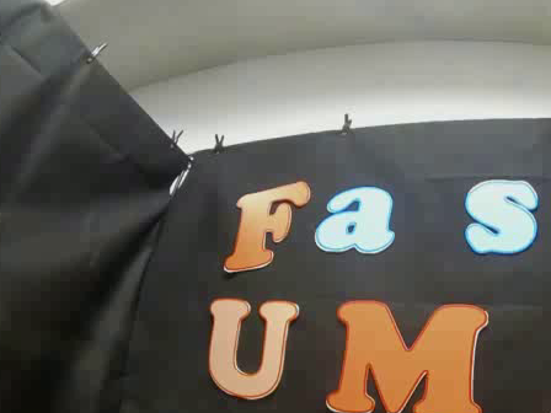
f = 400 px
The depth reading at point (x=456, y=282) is 81 cm.
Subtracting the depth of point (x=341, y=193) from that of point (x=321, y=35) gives 137 cm.
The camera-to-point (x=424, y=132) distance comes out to 120 cm.
